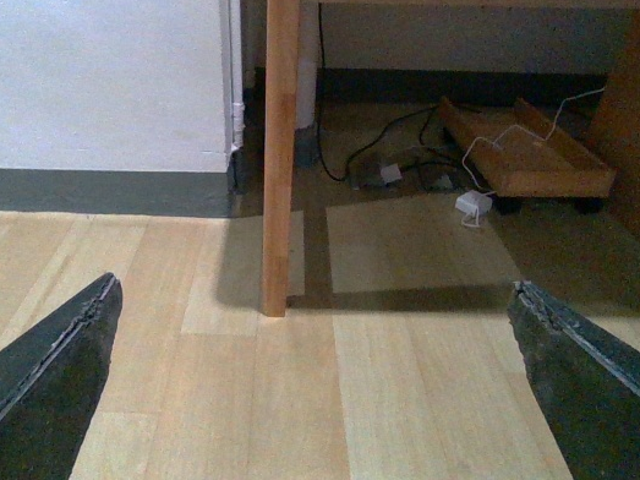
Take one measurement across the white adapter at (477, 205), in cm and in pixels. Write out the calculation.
Physical span ~ 6.6 cm
Edge pixels: (459, 197), (488, 211)
Span in pixels = sqrt((488 - 459)**2 + (211 - 197)**2) = 32 px
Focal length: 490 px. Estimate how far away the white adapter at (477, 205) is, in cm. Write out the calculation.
Depth = focal length * physical span / span in pixels = 490 * 6.6 / 32 = 101.1 cm
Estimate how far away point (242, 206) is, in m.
1.088
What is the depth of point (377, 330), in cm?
78.2
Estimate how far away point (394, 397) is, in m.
0.673
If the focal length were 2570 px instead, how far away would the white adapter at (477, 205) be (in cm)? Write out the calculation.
Depth = focal length * physical span / span in pixels = 2570 * 6.6 / 32 = 530.1 cm
